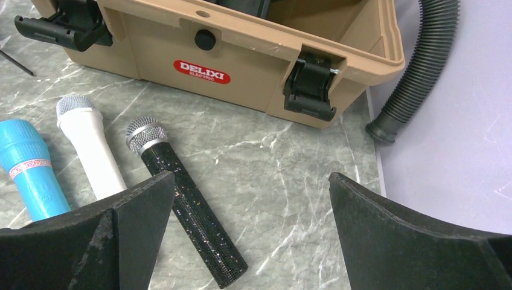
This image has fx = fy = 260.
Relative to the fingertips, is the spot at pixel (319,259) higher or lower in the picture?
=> lower
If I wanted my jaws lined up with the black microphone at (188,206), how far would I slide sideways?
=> 8.0 centimetres left
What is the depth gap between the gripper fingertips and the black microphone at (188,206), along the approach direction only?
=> 6.0 centimetres
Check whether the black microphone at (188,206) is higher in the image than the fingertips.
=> no
